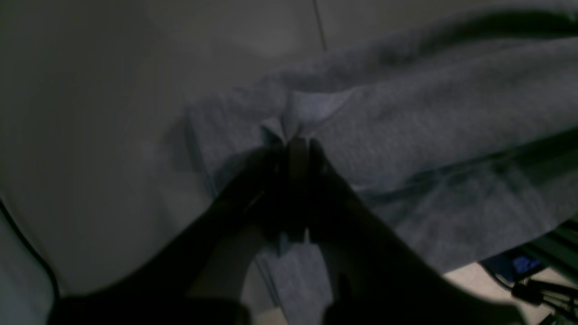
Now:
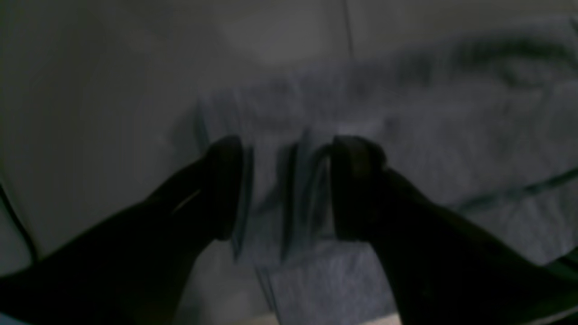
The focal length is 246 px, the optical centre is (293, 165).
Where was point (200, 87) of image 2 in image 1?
[187, 95]
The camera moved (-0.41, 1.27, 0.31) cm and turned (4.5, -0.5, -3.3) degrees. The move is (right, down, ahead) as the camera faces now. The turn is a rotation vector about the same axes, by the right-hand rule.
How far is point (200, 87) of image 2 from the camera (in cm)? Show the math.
In image 1: (187, 95)
Lens distortion: small
Corrected for the turn = (187, 95) rotated by (-4.5, 0.5, 3.3) degrees = (195, 110)
Disparity in y = 110 - 87 = 23 px
Pixels from centre = 110 - 165 = -55 px
Depth = (focal length * move down - pixels from centre * move ahead) / disparity = (246 * 1.27 - (-55) * 0.31) / 23 = (312.42 - (-17.05)) / 23 = 329.47 / 23 = 14.3 cm
